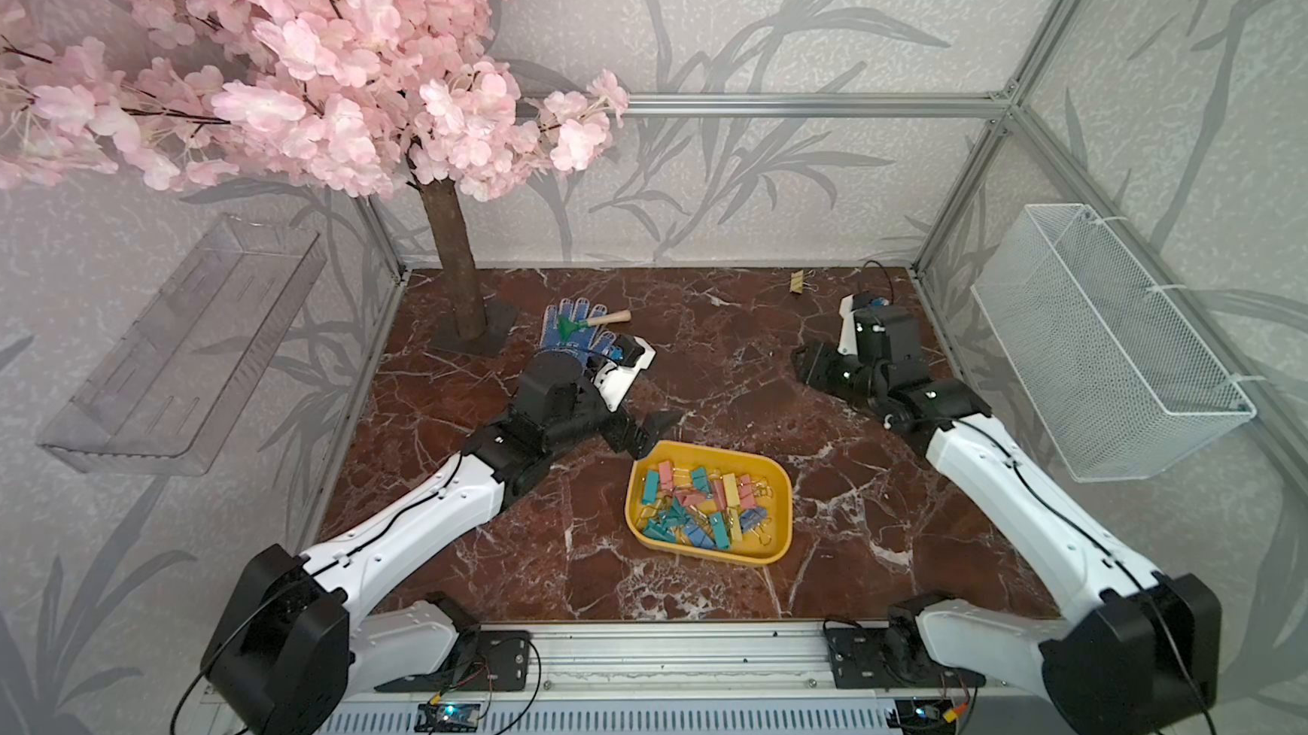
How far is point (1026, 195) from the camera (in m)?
0.965
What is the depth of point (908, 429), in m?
0.568
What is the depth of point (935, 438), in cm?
54.8
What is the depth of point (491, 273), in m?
1.230
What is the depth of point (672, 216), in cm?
118.1
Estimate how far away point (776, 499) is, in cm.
88.9
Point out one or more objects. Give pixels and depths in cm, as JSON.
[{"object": "teal binder clip", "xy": [651, 485], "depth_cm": 88.9}, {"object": "pink binder clip", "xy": [746, 481], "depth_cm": 88.4}, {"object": "yellow plastic storage tray", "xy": [724, 501], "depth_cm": 87.3}, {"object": "blue dotted work glove", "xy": [591, 335], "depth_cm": 111.1}, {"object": "green wooden-handled garden tool", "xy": [567, 326], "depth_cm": 112.0}]
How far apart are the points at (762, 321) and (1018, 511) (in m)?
0.686
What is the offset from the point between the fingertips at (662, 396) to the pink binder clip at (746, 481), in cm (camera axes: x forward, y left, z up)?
11.2, -14.0, -15.4
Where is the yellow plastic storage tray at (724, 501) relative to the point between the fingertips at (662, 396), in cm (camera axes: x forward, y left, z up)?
10.1, -10.2, -18.1
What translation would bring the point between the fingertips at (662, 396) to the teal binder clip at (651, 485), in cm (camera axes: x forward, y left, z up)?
11.7, 1.2, -16.1
